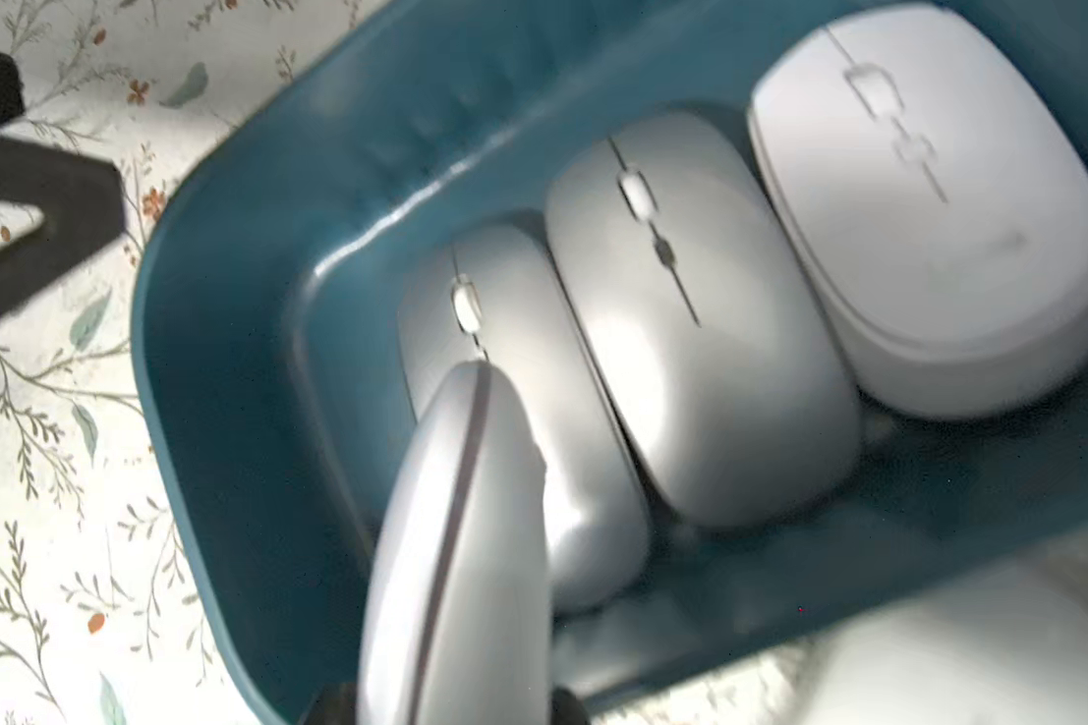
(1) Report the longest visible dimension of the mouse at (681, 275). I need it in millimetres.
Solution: 107 mm
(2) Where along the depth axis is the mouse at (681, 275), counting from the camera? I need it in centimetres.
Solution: 17.5 cm
